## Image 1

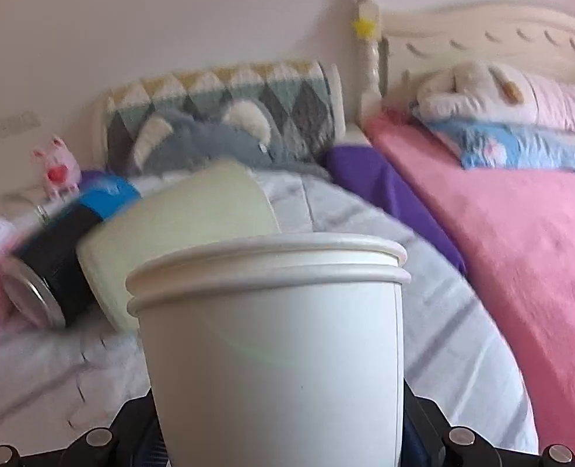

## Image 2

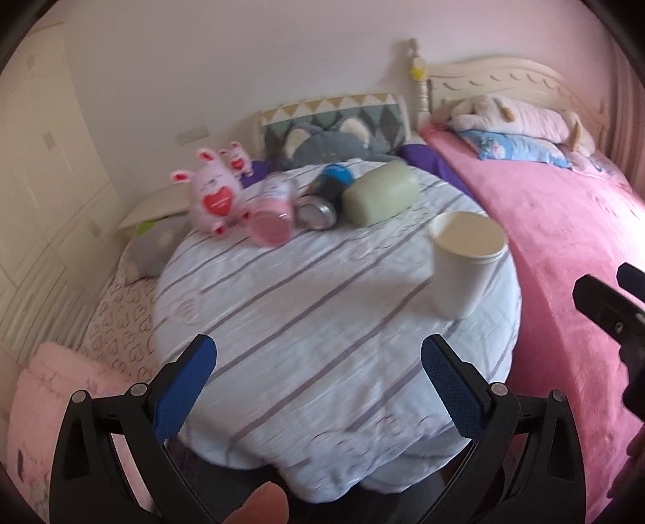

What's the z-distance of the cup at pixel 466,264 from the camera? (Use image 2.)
17.1 cm.
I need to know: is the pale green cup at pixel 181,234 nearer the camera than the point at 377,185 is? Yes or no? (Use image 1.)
Yes.
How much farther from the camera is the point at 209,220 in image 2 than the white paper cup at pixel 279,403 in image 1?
34.6 cm.
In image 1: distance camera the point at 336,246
6.6 cm.
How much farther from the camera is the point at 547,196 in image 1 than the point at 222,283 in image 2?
33.2 cm.
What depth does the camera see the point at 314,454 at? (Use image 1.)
5.9 cm.
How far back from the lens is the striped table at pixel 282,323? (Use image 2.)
26.9 cm.
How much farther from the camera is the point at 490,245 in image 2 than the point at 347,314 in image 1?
10.8 cm.
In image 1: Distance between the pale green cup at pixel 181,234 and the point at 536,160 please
100.5 cm.
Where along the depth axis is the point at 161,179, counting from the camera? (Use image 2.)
147.2 cm.
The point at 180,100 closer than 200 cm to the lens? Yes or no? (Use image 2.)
Yes.
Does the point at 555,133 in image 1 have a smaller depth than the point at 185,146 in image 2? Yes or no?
Yes.
